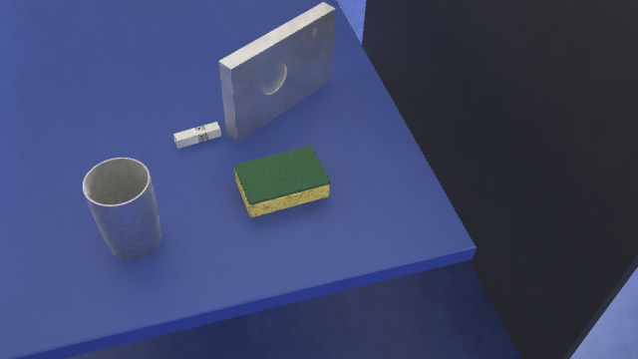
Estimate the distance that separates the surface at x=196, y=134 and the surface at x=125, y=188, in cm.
16.4
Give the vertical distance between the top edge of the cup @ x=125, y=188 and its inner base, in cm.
10.5
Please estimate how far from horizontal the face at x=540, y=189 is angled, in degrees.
90
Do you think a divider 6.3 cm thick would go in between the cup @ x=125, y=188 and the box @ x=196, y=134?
yep
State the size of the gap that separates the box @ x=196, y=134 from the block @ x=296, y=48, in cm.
0.8
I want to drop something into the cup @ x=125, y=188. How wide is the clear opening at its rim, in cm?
7.0
